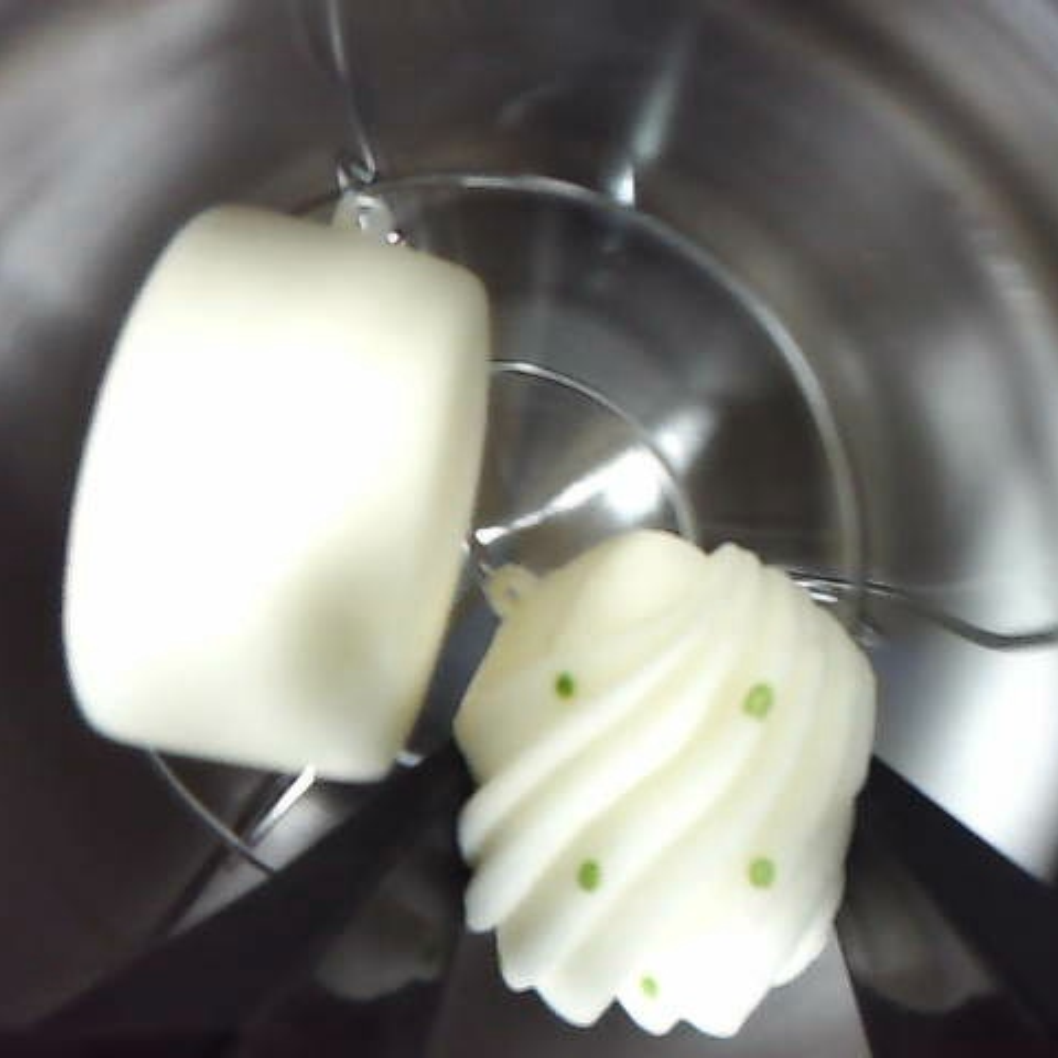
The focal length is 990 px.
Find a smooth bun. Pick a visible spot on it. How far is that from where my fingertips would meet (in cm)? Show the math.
Where the fingertips would meet: pixel (651, 764), depth ~ 12.3 cm
Smooth bun: pixel (276, 497), depth ~ 9.5 cm
Forward = object depth - fingertip depth = 9.5 - 12.3 = -2.8 cm
Right of the fingertips ~ -3.6 cm
Down from the fingertips ~ -3.2 cm
Straight-line distance = sqrt(forward**2 + right**2 + down**2) = sqrt((-2.8)**2 + (-3.6)**2 + (-3.2)**2) = 5.6 cm
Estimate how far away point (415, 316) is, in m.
0.102
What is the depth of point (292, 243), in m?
0.103
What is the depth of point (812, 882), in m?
0.100
